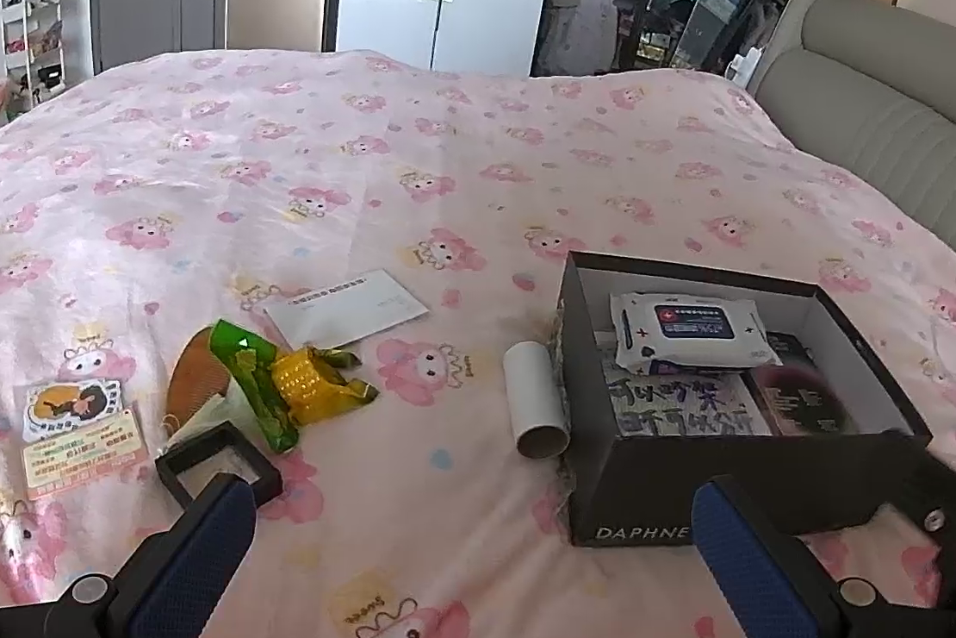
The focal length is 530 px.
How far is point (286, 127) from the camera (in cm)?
83.4
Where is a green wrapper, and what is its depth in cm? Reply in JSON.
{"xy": [257, 382], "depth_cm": 38.1}
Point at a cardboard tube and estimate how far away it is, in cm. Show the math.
Location: (537, 399)
Edge pixels: (507, 404), (563, 395)
Span in the image = √((563 − 507)² + (404 − 395)²) = 57 px
Actual span ≈ 4.5 cm
Depth = focal length × actual span / span in the image = 530 × 4.5 / 57 = 41.8 cm
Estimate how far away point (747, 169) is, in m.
0.845
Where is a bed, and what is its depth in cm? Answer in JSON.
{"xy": [387, 179], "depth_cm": 72.2}
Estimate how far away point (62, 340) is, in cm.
38.0
